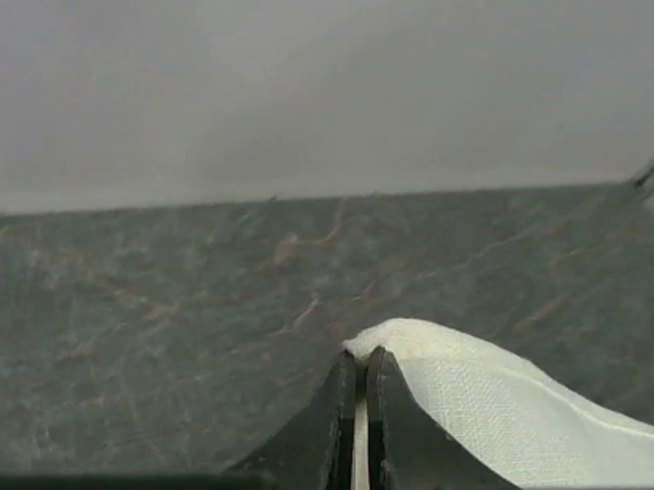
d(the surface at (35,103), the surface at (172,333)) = 18.0 centimetres
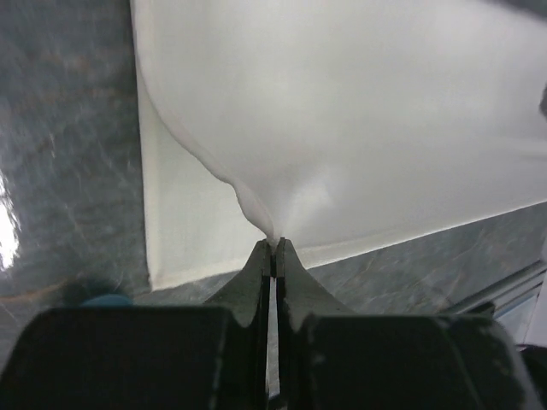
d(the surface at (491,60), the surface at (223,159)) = 32.4 centimetres
